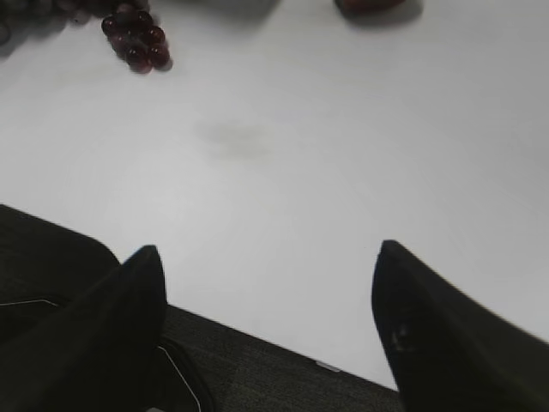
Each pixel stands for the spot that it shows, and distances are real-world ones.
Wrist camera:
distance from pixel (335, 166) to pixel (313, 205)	1.5 inches
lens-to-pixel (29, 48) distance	14.3 inches
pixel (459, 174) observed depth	13.8 inches
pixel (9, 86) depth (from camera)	13.8 inches
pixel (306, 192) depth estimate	13.2 inches
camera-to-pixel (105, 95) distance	13.8 inches
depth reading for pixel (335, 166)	13.6 inches
